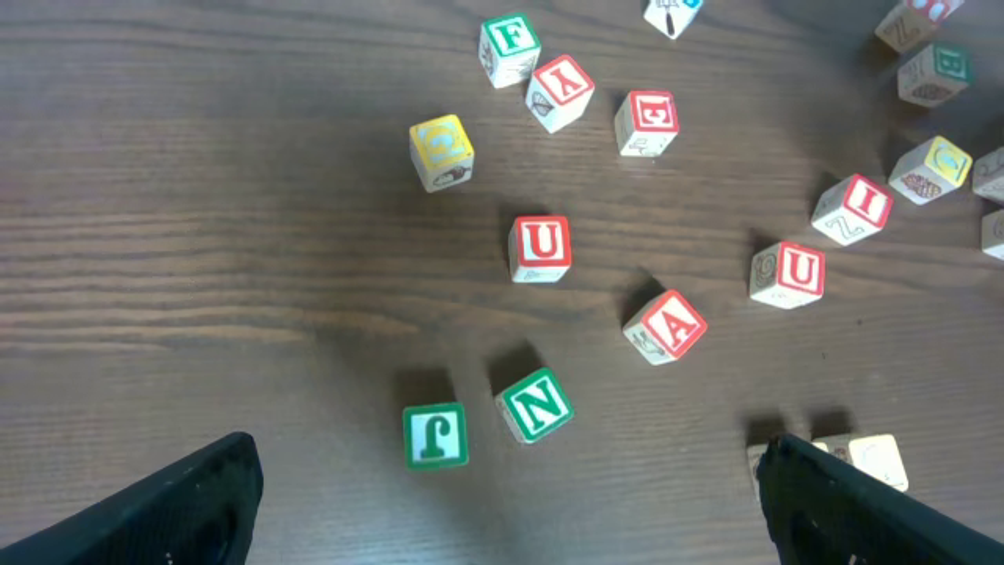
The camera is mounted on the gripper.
Quick one: the green block near (433, 422) wider than 7 centimetres? (yes/no)
Answer:
No
With the gripper camera view in mind, would the yellow-faced cube near (441, 143) be wider than 2 centimetres? (yes/no)
Answer:
Yes
Compared to the yellow-faced cube near (441, 143), is the green block near (433, 422) down or up on screen?
Answer:
Down
